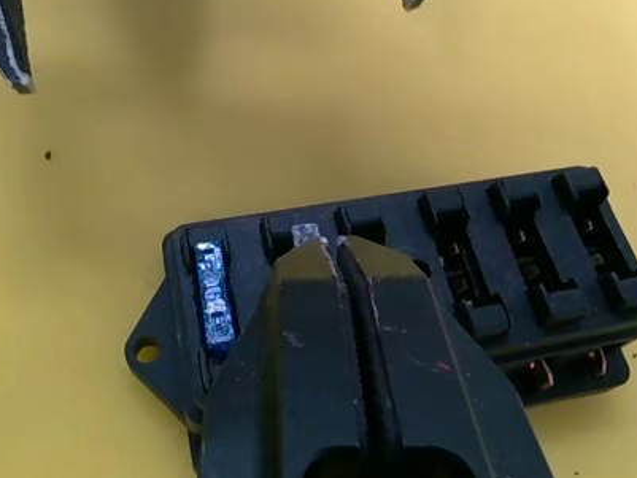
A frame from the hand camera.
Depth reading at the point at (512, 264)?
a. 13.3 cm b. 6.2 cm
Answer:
a
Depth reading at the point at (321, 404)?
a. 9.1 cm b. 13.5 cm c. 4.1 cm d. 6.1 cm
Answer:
d
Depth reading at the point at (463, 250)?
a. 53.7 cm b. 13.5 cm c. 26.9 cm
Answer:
b
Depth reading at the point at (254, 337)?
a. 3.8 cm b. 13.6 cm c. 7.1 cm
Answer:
c
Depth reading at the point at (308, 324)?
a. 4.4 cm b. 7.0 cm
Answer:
b
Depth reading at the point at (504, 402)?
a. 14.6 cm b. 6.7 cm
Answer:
b
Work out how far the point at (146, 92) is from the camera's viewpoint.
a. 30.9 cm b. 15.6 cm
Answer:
b
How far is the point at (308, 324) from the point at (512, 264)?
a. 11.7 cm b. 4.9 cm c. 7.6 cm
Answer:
c
